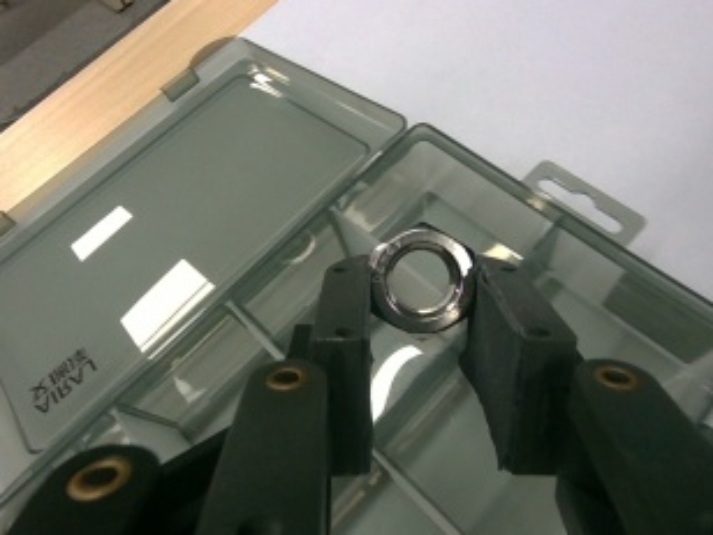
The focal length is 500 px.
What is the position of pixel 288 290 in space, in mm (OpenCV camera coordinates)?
(-28, 10, 209)

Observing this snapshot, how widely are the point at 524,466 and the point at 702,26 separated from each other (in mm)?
268

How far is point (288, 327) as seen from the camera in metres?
0.203

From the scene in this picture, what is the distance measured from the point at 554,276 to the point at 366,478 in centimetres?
10.2

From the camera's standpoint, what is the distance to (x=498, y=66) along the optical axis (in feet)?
0.819

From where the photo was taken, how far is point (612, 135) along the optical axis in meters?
0.220

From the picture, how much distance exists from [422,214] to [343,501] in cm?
11.7

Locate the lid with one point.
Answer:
(156, 299)

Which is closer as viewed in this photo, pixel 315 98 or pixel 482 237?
pixel 482 237

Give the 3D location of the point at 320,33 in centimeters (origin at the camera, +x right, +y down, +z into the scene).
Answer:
(-2.0, -13.3, 28.5)

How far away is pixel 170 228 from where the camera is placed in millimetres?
236

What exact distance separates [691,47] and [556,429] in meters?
0.250

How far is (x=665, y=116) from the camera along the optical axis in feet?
0.717

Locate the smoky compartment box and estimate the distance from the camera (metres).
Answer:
[630,323], 0.173 metres

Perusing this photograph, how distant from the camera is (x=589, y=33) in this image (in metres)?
0.249

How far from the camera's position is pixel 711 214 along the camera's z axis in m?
0.195

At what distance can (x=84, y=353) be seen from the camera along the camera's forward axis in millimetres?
202

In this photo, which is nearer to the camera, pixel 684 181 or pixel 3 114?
pixel 684 181

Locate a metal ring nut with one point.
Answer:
(424, 276)

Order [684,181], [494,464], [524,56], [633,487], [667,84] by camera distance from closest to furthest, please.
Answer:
[633,487]
[494,464]
[684,181]
[667,84]
[524,56]
